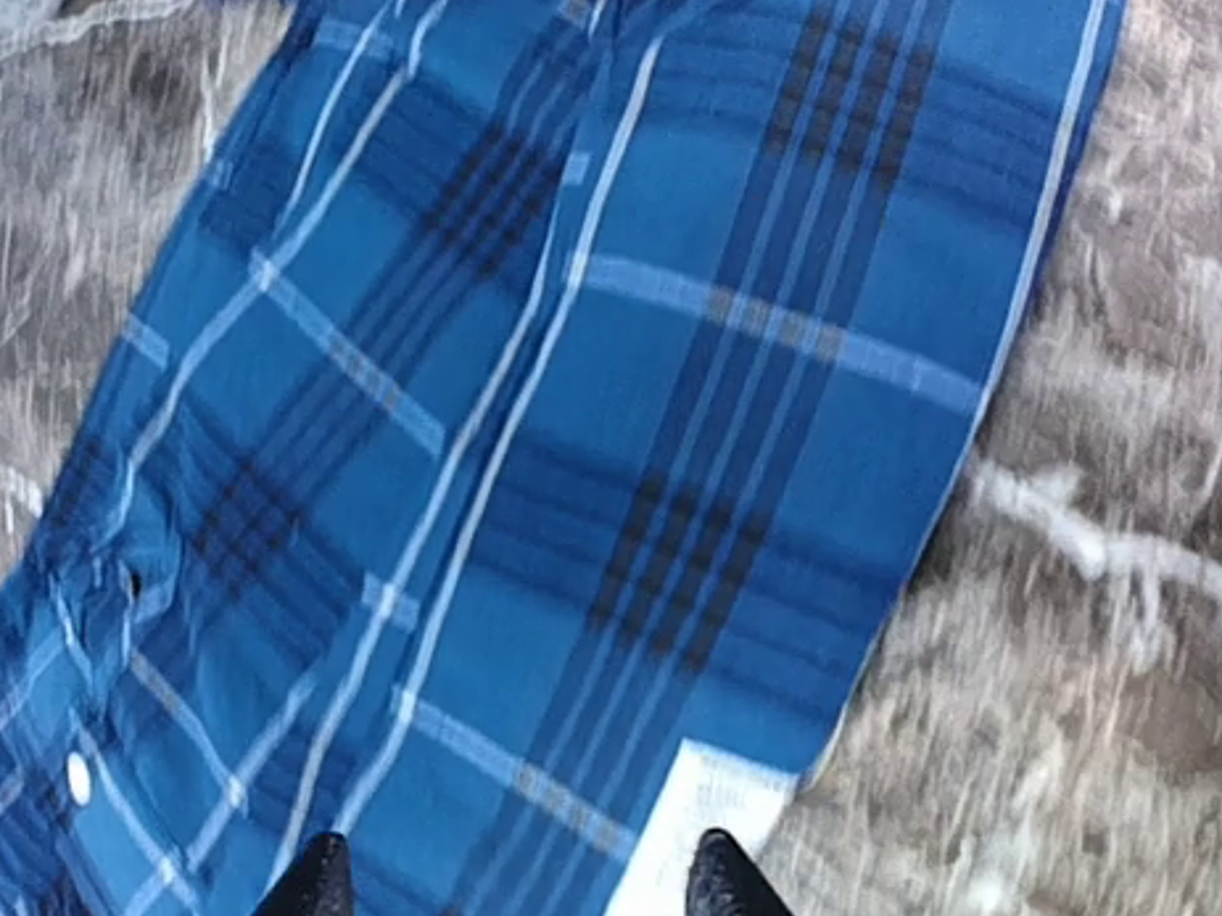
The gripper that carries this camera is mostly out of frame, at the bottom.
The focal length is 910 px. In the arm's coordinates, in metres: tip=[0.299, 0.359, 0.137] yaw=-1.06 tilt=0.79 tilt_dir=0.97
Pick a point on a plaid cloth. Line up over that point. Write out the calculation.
Plaid cloth: pixel (555, 365)
Spot straight below the gripper: (725, 752)
Offset right in the image ≈ -0.039 m
Offset up in the image ≈ 0.095 m
Image right, in the arm's axes = (cos(yaw), sin(yaw)) = (cos(-1.06), sin(-1.06)) = (0.489, -0.872)
Image up, in the arm's axes = (-sin(yaw), cos(yaw)) = (0.872, 0.489)
Move = offset right × image right + offset up × image up = -0.039 × (0.489, -0.872) + 0.095 × (0.872, 0.489) = (0.064, 0.080) m
Goal = tip + move = (0.299, 0.359) + (0.064, 0.080) = (0.363, 0.439) m
Distance to move = √(0.064² + 0.080²) = 0.102 m
Lined up before the move (within 0.02 m)? 0.102 ≥ 0.02, so no
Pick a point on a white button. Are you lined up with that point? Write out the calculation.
White button: pixel (80, 782)
Spot straight below the gripper: (725, 752)
Offset right in the image ≈ -0.222 m
Offset up in the image ≈ -0.029 m
Image right, in the arm's axes = (cos(yaw), sin(yaw)) = (cos(-1.06), sin(-1.06)) = (0.489, -0.872)
Image up, in the arm's axes = (-sin(yaw), cos(yaw)) = (0.872, 0.489)
Move = offset right × image right + offset up × image up = -0.222 × (0.489, -0.872) + (-0.029) × (0.872, 0.489) = (-0.134, 0.179) m
Goal = tip + move = (0.299, 0.359) + (-0.134, 0.179) = (0.165, 0.538) m
Distance to move = √((-0.134)² + 0.179²) = 0.224 m
Lined up (within 0.02 m)? 0.224 ≥ 0.02, so no
